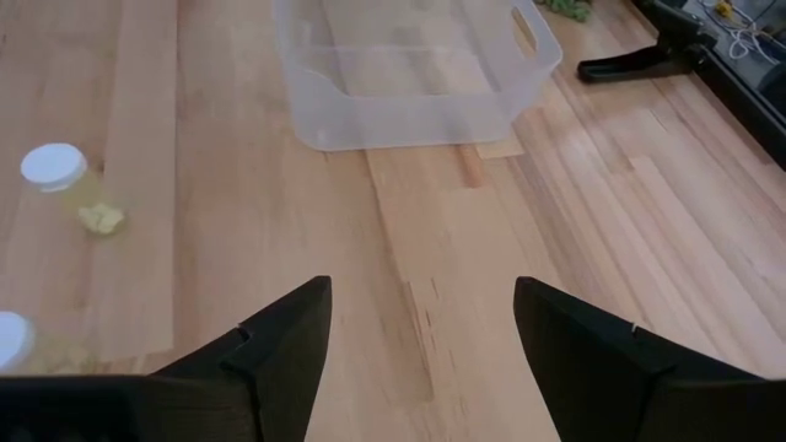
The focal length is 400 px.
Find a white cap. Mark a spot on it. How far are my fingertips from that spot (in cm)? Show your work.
Where the fingertips would meet: at (429, 292), depth ≈ 10.9 cm
White cap: at (53, 163), depth ≈ 20.5 cm
Forward = object depth − fingertip depth = 20.5 − 10.9 = 9.6 cm
Right of the fingertips ≈ -18.6 cm
Down from the fingertips ≈ -5.0 cm
Total distance = √(forward² + right² + down²) = √(9.6² + (-18.6)² + (-5.0)²) = 21.5 cm
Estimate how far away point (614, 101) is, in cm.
39.1
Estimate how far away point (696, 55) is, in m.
0.41
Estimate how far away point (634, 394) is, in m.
0.06
